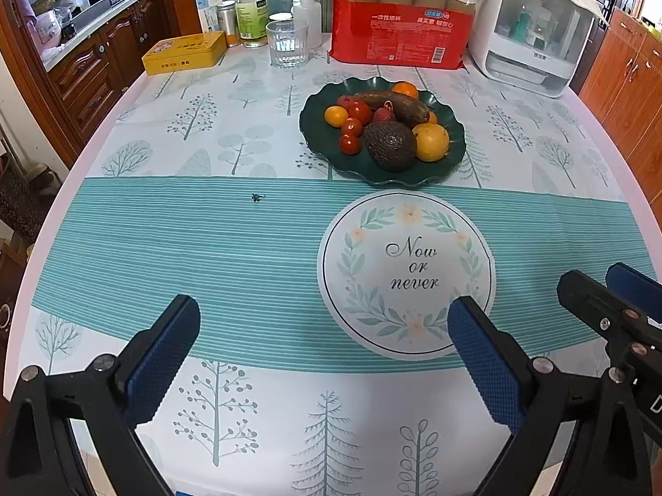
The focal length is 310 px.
> Suppose the right side of the image were blacked out. Would the part of the white lidded box located at 536,26 be hidden?
a. yes b. no
a.
> Seen through the back of a slide of this image, which side holds the white lidded box located at 536,26, right or left?
a. right b. left
b.
